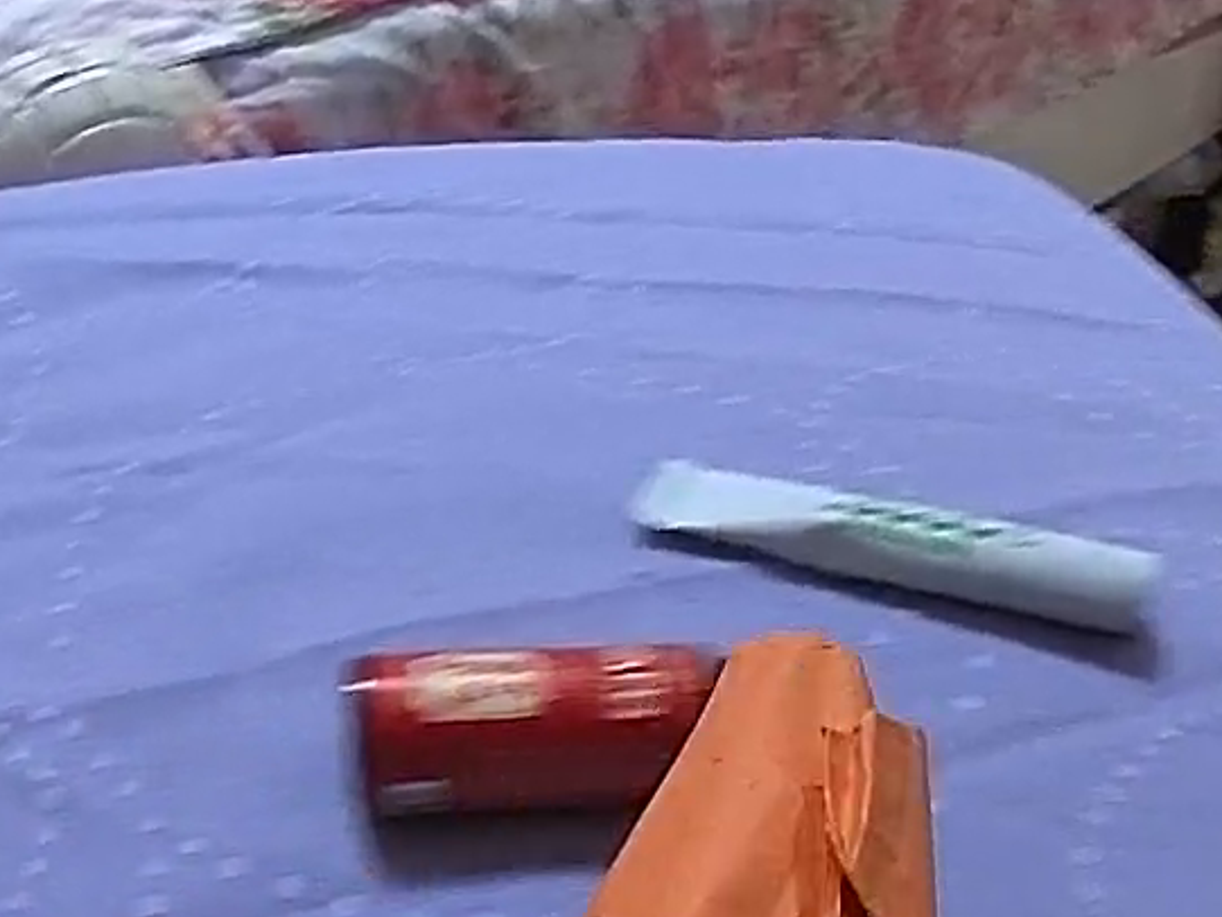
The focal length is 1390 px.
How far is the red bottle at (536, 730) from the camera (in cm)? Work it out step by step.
True size ≈ 2.4 cm
Opposite edges: (534, 648), (539, 815)
Size in pixels = √((539 - 534)² + (815 - 648)²) = 167 px
Distance = focal length × true size / size in pixels = 1390 × 2.4 / 167 = 20.0 cm
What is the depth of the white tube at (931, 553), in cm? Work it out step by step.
True size ≈ 9.7 cm
Opposite edges: (634, 494), (1155, 598)
Size in pixels = √((1155 - 634)² + (598 - 494)²) = 531 px
Distance = focal length × true size / size in pixels = 1390 × 9.7 / 531 = 25.4 cm
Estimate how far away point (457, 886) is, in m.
0.19
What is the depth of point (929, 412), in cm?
29.7
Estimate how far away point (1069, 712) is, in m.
0.23
